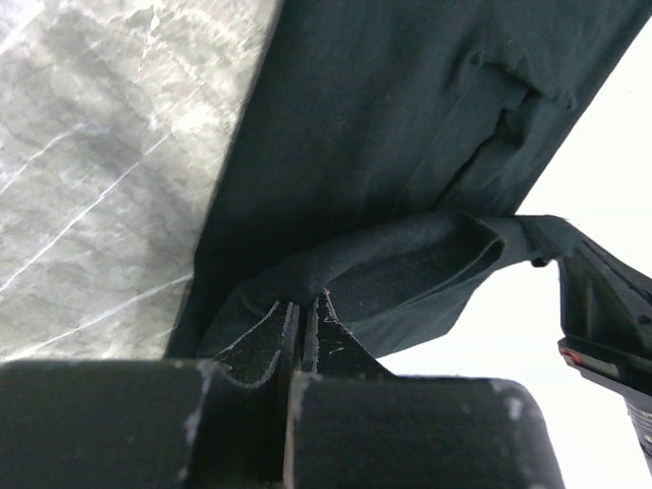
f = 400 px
Is point (439, 366) set back farther from the camera than point (486, 212)?

Yes.

Is point (358, 223) set back farther from the camera than point (177, 470)?

Yes.

Is point (147, 194) set back farther from the camera than point (355, 193)?

No.

In this picture, how far from the camera is point (437, 219)? Reply in plain English.

Depth: 0.231 m.

